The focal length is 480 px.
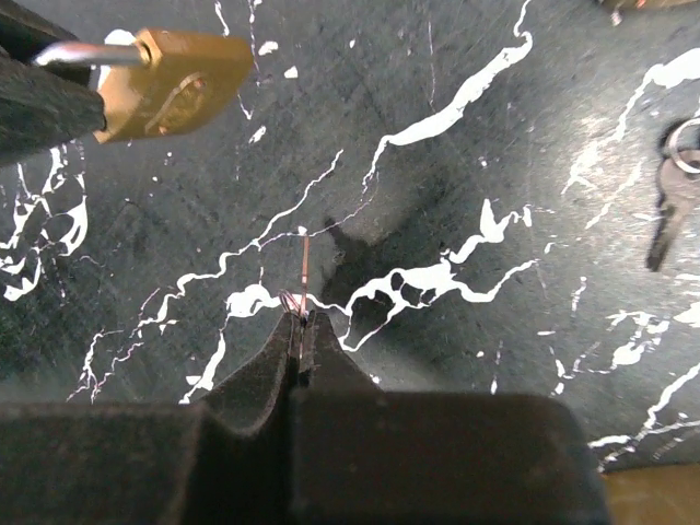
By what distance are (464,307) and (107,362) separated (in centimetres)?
16.7

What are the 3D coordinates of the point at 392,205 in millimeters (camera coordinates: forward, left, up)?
(158, -14, 19)

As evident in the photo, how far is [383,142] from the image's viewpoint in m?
0.154

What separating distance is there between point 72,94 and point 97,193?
11.6cm

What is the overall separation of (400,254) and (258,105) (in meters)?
0.071

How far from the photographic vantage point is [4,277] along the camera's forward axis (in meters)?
0.226

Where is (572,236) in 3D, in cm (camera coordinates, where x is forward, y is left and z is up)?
(14.4, -6.6, 0.8)

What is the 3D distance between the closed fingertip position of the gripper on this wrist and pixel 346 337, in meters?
0.031

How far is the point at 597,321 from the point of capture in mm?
148

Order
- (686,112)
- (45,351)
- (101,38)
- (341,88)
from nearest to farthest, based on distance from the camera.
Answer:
(686,112), (341,88), (101,38), (45,351)

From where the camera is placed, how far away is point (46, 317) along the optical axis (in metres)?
0.224

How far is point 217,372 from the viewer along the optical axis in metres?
0.199

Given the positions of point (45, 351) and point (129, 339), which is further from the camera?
point (45, 351)

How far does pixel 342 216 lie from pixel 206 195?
2.17 inches

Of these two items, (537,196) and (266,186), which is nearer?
(537,196)

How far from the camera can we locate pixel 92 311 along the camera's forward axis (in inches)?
8.39

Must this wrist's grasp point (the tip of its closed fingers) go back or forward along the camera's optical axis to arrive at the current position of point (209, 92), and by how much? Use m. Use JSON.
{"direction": "back", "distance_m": 0.021}

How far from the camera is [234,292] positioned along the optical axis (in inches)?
7.33

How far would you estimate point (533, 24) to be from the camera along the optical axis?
0.438 feet

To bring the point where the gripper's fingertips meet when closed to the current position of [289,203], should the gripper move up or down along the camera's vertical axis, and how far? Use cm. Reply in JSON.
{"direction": "up", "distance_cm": 4.0}

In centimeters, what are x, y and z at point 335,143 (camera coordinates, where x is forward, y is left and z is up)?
(15.9, 0.5, 4.0)

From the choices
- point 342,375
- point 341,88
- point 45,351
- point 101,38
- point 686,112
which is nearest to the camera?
point 342,375

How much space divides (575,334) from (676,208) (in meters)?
0.045

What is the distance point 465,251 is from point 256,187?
77mm

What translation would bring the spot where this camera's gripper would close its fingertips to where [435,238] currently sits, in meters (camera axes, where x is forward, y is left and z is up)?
(0.008, -0.042, 0.027)

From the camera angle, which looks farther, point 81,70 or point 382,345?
point 382,345

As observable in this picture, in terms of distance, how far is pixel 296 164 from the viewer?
6.49 inches
